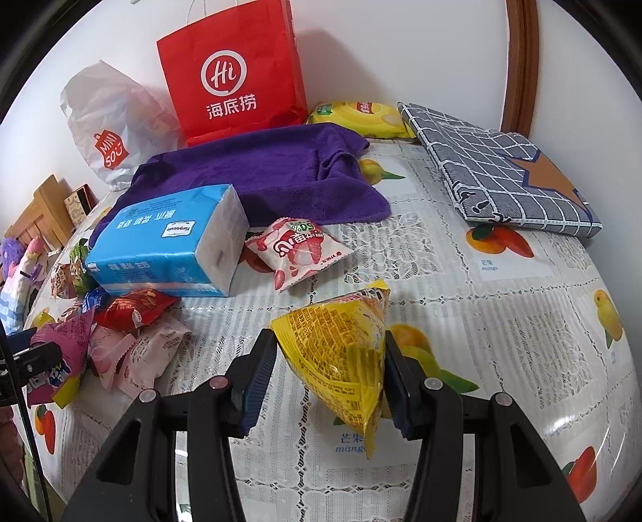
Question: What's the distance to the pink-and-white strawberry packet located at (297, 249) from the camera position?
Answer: 7.0 inches

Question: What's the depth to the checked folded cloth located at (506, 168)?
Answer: 10.3 inches

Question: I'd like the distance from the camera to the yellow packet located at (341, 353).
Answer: 3.1 inches

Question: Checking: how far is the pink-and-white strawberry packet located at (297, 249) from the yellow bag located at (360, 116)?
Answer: 12.2 inches

